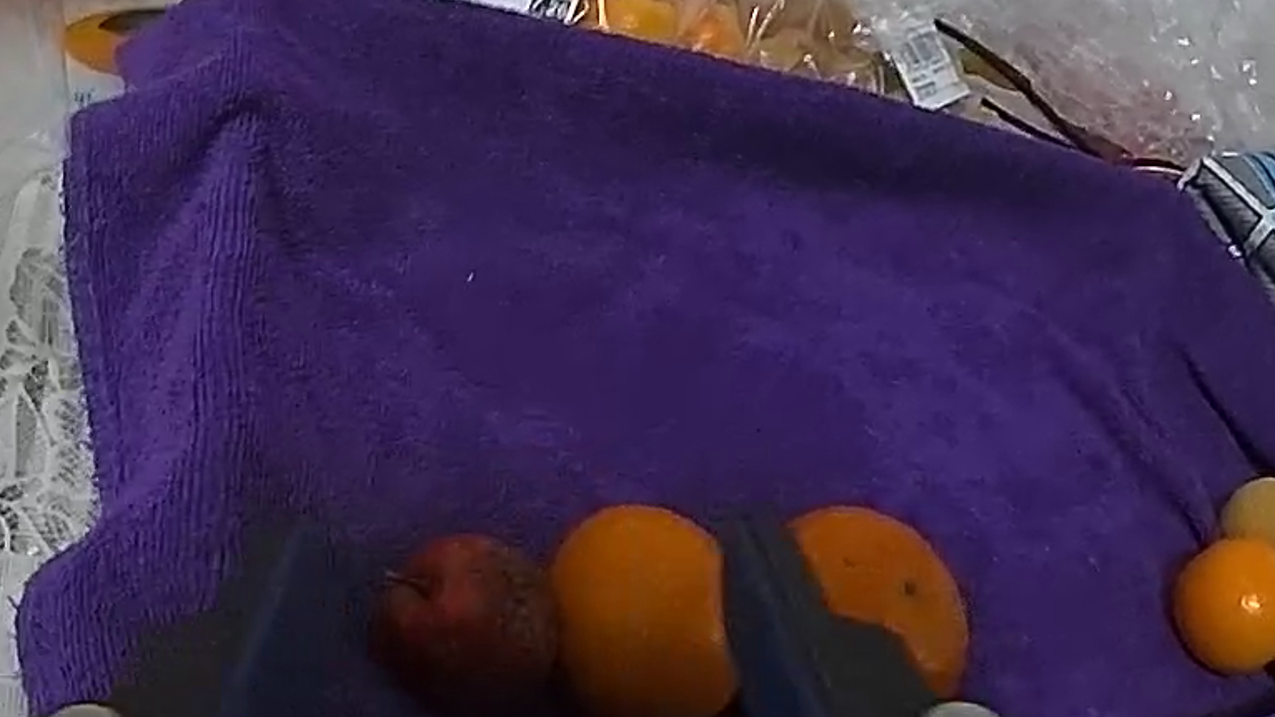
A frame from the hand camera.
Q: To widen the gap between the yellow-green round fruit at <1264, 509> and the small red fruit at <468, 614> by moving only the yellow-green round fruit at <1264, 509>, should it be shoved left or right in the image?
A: Right
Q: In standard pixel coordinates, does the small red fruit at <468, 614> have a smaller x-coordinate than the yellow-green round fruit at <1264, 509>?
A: Yes
